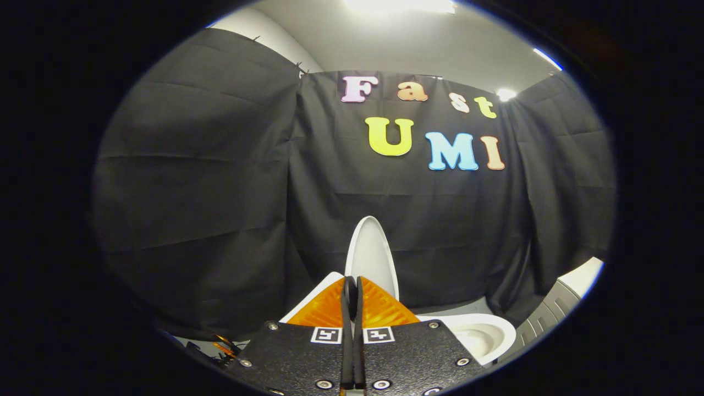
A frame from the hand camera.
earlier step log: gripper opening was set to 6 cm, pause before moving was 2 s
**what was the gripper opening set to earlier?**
the gripper opening was set to 6 cm.

**Figure out whether the spot at pixel (393,224) or the black cloth wall located at (220,192) is nearer the camera.**
Comparing how far the black cloth wall located at (220,192) and the spot at pixel (393,224) are from the camera, the nearer is the black cloth wall located at (220,192).

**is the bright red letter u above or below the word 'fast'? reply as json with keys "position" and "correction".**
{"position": "below", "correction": "the letter u is yellow-green, not red"}

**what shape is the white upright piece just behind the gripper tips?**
it's a tall, narrow oval.

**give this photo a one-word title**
gripper

**How far back from the lens is the spot at pixel (446,112)?**
The range from the camera to the spot at pixel (446,112) is 40.0 in.

